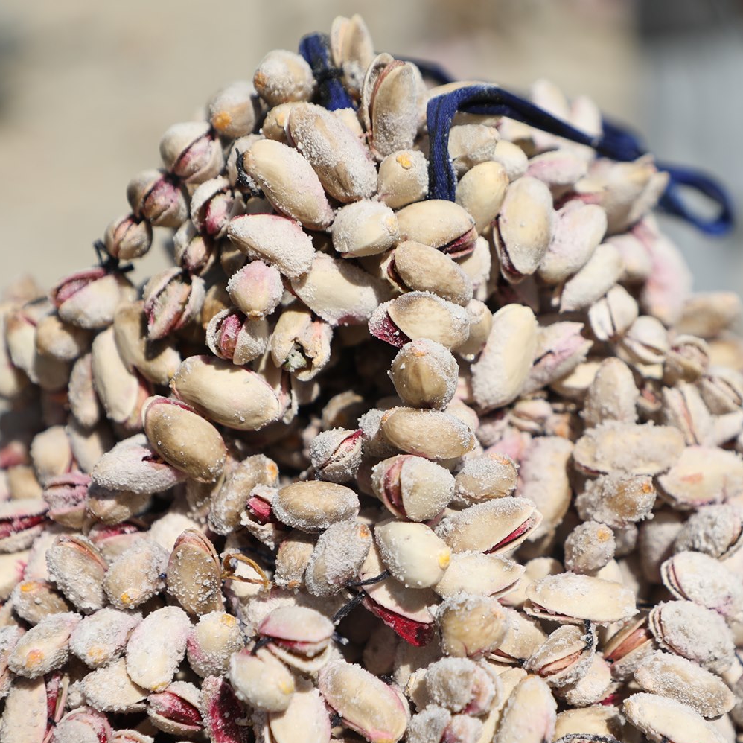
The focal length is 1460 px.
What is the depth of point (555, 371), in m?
0.289
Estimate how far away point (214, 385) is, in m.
0.266
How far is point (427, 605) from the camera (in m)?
0.263
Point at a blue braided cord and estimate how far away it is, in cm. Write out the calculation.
Pixel: (562, 128)
Endpoints: (428, 110), (732, 205)
Apparent span = √((732 − 428)² + (205 − 110)²) = 318 px
Real span ≈ 6.3 cm
Depth = focal length × real span ÷ apparent span = 1460 × 6.3 ÷ 318 = 28.9 cm
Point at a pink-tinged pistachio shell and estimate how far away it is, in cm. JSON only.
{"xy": [523, 735], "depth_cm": 25.3}
